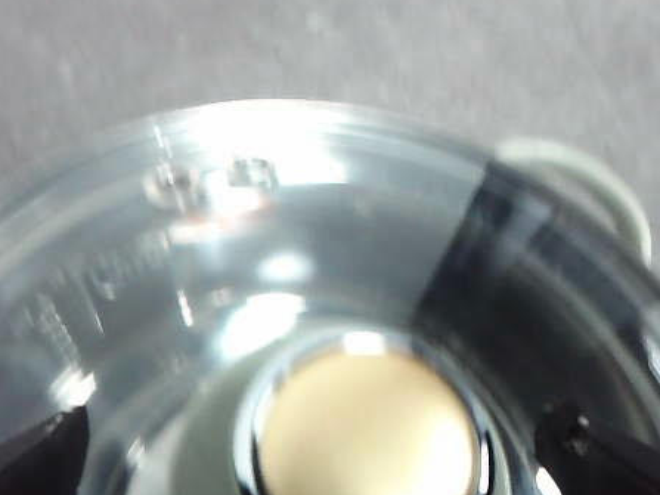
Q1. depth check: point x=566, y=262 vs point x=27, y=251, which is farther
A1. point x=566, y=262

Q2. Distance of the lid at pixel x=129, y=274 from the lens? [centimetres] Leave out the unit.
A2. 22.8

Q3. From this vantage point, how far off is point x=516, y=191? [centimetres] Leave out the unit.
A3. 23.1

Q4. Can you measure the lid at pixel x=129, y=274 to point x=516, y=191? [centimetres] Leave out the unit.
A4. 13.5

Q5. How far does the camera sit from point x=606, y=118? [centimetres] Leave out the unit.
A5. 44.1

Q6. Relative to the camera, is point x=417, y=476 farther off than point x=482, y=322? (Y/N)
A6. N.

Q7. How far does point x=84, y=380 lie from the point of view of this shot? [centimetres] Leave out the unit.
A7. 22.9

